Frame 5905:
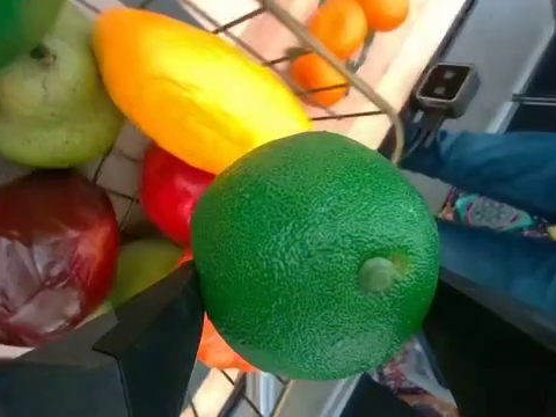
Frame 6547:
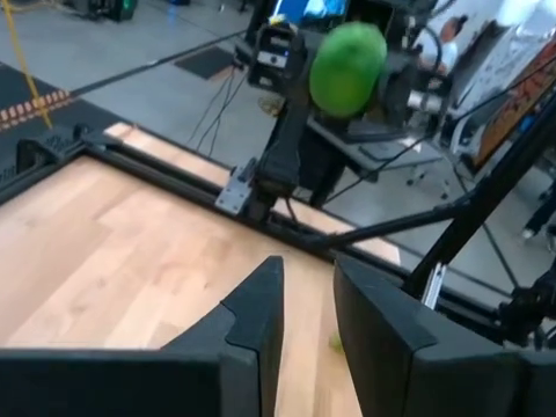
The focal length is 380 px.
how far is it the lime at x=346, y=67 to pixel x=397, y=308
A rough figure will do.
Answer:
0.20 metres
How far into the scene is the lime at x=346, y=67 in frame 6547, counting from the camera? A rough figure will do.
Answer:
0.24 metres
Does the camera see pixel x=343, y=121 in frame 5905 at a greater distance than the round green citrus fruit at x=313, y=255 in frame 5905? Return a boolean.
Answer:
True
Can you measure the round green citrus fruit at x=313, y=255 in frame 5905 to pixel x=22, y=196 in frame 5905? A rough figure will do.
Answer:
0.15 metres
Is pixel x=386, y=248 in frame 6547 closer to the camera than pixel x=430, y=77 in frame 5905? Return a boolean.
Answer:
False
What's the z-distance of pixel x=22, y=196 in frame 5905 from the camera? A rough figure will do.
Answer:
0.17 metres
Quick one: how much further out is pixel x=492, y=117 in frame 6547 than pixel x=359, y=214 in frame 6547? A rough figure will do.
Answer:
0.78 metres
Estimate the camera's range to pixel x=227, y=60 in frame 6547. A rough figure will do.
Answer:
4.73 metres
